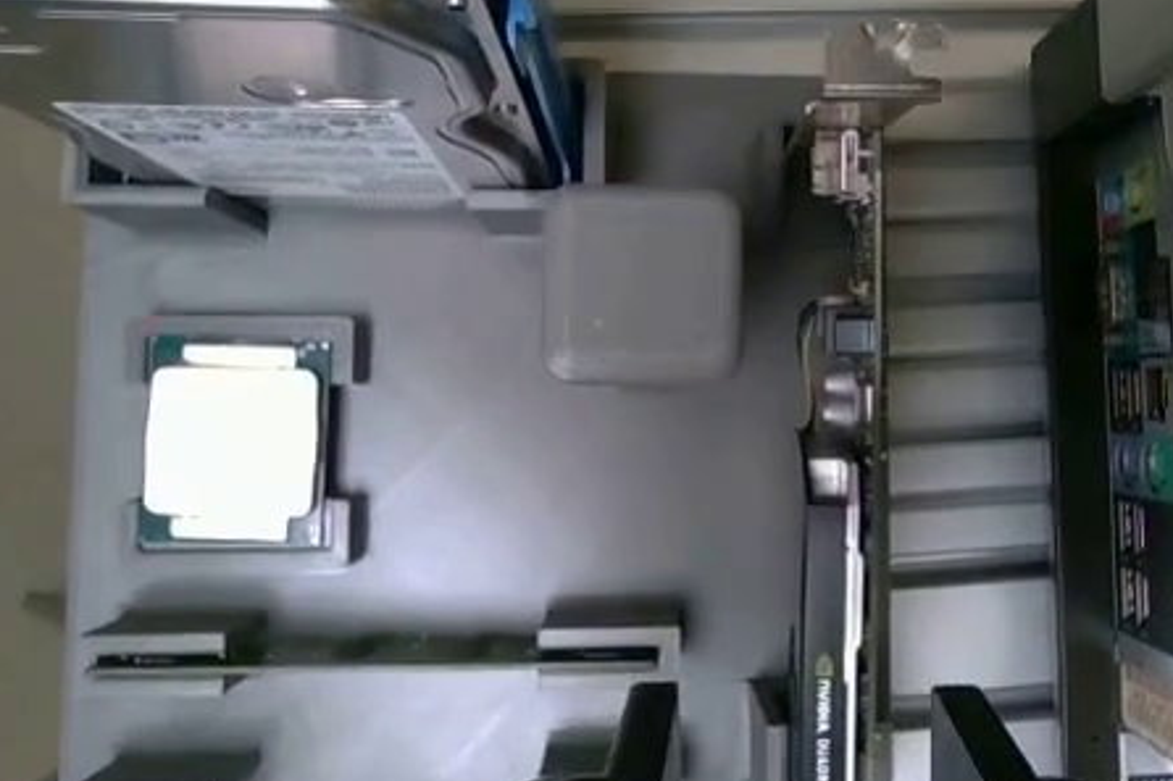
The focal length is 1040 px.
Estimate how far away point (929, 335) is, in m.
0.299
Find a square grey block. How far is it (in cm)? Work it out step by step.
Position in the image: (640, 261)
Edge pixels: (545, 285), (740, 285)
Apparent size = 740 - 545 = 195 px
Actual size ~ 2.8 cm
Depth = focal length * actual size / apparent size = 1040 * 2.8 / 195 = 14.9 cm
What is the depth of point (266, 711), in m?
0.269
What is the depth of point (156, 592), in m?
0.267
